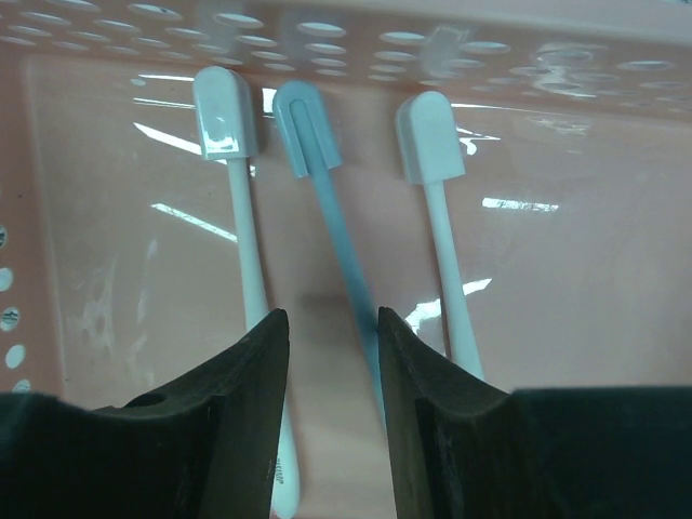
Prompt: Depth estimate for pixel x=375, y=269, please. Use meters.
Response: About 0.158 meters

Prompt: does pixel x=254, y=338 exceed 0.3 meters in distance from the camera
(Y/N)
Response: N

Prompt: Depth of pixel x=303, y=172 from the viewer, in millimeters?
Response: About 131 millimeters

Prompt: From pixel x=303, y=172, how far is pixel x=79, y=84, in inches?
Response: About 3.2 inches

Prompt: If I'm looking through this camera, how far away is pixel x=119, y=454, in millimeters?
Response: About 47 millimeters

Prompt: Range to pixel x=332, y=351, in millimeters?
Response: About 168 millimeters

